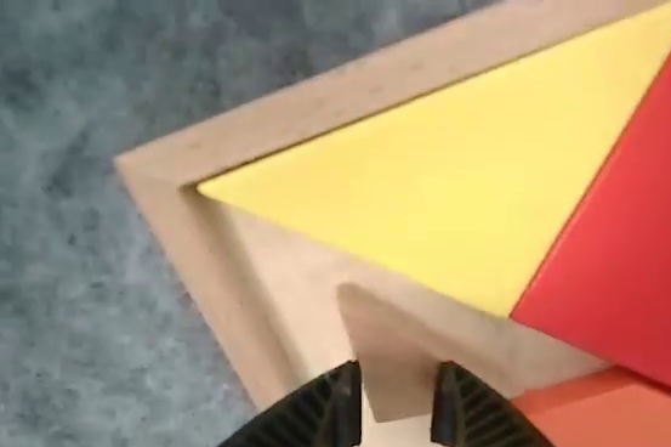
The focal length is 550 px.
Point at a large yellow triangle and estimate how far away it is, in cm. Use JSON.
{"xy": [451, 188], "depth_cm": 11.0}
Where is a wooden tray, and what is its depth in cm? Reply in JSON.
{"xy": [293, 306], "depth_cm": 12.9}
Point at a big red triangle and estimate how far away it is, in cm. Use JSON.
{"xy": [637, 286], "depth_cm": 12.2}
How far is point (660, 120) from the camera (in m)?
0.107
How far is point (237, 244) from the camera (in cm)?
12.2
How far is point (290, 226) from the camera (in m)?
0.113
